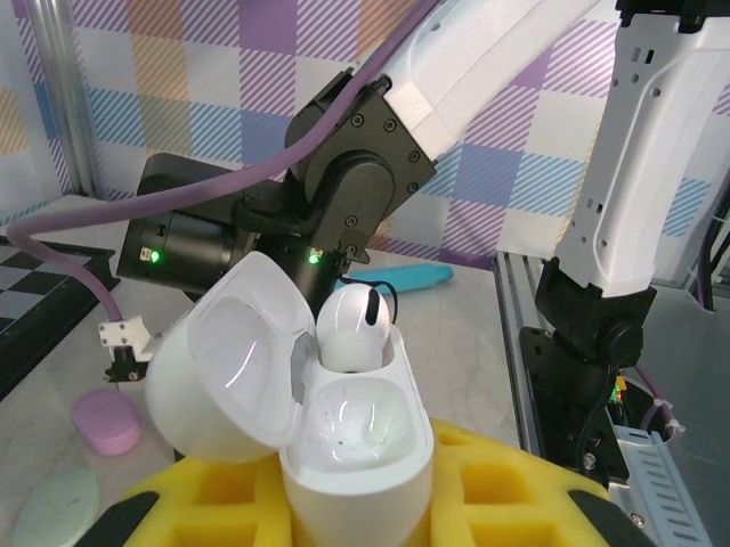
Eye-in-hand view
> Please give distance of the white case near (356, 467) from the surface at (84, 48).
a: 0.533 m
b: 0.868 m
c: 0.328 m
b
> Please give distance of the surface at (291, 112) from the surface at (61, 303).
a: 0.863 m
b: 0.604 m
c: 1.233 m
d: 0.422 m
d
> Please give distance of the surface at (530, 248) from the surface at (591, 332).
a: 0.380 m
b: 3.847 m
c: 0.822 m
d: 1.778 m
a
